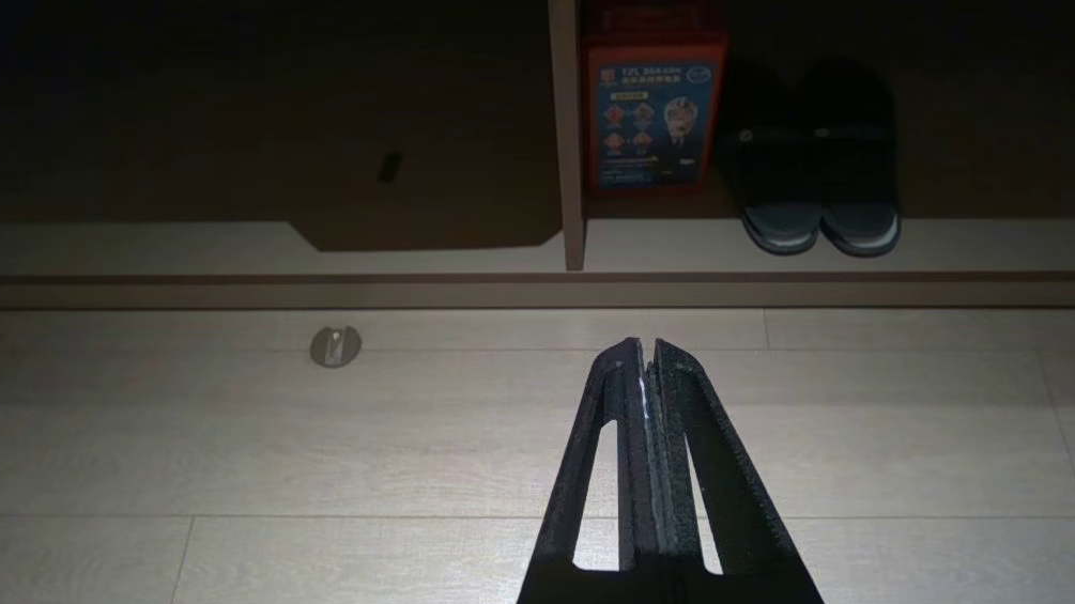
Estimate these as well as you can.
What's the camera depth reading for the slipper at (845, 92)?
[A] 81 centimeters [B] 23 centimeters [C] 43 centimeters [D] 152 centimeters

A

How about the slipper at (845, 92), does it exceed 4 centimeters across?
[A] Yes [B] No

A

